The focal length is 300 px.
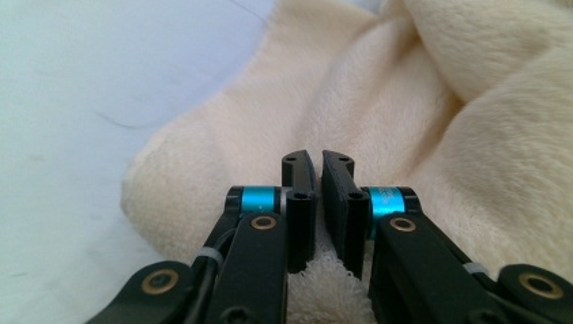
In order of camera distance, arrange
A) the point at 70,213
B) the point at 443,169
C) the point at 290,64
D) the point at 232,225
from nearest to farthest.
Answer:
the point at 232,225
the point at 443,169
the point at 70,213
the point at 290,64

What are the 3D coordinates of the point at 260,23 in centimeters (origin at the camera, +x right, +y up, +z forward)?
(-2.1, 11.2, 23.7)

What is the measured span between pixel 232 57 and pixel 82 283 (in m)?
0.16

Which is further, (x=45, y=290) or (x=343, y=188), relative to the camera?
(x=45, y=290)

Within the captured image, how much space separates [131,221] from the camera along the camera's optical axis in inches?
4.66

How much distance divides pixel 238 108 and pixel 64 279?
0.398 ft

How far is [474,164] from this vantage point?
10.9cm

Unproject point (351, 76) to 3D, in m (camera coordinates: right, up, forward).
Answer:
(0.037, 0.048, 0.167)

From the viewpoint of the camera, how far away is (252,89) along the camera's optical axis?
0.628 feet

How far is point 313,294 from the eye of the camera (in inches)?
3.20

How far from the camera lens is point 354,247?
8.1 centimetres

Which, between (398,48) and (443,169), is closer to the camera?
(443,169)

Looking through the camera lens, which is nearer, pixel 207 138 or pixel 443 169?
pixel 443 169

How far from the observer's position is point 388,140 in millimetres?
151

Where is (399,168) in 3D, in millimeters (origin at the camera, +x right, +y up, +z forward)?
(54, -3, 141)

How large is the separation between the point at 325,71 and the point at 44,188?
0.577 feet

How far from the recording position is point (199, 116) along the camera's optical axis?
16.8 centimetres

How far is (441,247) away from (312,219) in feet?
0.11

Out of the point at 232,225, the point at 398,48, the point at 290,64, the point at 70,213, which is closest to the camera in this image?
the point at 232,225

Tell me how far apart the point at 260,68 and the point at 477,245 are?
164 mm

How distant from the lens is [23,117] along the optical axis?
0.568 ft

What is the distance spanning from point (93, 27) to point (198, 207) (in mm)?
193

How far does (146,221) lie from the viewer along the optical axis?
0.366 feet
